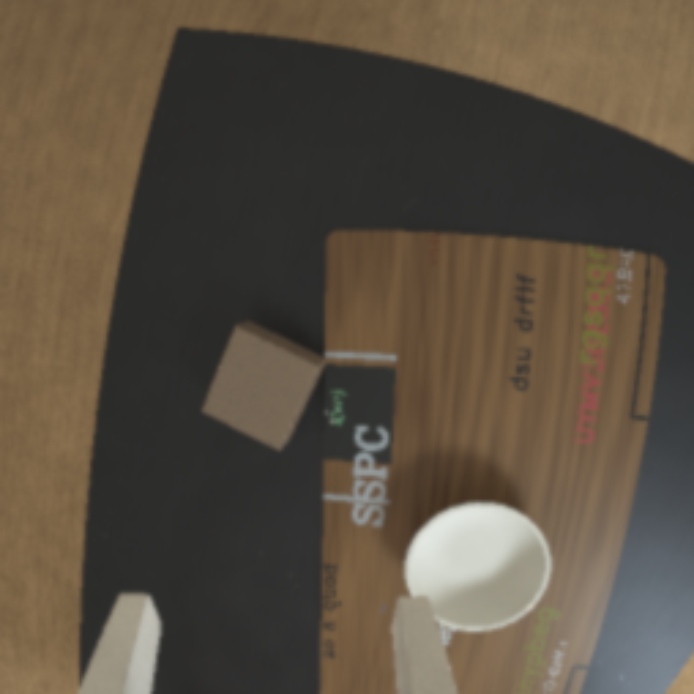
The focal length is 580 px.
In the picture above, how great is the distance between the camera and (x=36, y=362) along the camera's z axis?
48.00 inches

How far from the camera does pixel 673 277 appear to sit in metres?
0.35

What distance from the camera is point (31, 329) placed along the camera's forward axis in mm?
1209

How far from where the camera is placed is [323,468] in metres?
0.41

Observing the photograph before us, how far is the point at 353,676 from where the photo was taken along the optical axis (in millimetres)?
431

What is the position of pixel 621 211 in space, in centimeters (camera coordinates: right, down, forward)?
(18.2, -9.7, 35.4)

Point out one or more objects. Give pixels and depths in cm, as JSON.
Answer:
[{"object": "box", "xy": [263, 383], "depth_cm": 37.6}, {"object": "bowl", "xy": [479, 566], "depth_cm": 39.6}]

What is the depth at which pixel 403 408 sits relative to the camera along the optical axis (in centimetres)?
39.3

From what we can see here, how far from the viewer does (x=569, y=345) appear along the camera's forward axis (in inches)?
14.54

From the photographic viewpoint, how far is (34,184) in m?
1.16

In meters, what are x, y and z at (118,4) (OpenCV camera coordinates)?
(-0.472, -0.786, 1.067)
